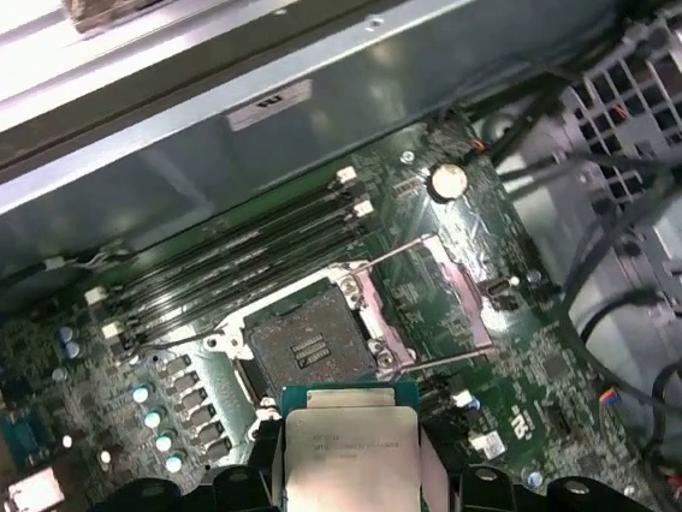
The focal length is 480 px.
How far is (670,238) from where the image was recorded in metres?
0.203

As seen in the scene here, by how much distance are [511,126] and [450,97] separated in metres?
0.054

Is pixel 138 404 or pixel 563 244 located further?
pixel 563 244

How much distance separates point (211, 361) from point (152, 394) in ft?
0.120

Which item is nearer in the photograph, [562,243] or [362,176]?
[362,176]

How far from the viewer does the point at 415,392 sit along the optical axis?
16.2 cm

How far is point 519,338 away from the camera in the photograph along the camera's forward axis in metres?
0.278

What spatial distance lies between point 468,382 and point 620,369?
0.332 ft

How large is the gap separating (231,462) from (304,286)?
0.104 metres

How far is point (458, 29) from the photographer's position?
0.513ft

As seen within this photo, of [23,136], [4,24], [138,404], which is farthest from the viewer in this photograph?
[4,24]

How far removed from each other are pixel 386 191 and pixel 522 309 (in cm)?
10.4

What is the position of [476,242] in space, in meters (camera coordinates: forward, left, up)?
(0.280, -0.079, 0.008)

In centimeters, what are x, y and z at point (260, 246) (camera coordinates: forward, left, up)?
(26.7, 4.5, 0.5)

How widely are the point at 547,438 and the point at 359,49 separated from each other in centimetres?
24.5

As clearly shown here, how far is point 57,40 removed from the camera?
28.8cm

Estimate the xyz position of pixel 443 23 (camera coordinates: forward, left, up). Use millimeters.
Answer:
(141, -30, 68)

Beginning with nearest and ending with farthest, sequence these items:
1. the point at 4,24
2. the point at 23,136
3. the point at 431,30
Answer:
the point at 23,136, the point at 431,30, the point at 4,24

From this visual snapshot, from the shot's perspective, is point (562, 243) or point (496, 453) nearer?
point (496, 453)

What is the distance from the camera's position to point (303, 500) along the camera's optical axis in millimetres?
150

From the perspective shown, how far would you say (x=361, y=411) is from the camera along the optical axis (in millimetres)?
154

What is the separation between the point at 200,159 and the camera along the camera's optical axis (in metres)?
0.177

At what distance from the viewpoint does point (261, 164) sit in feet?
0.734
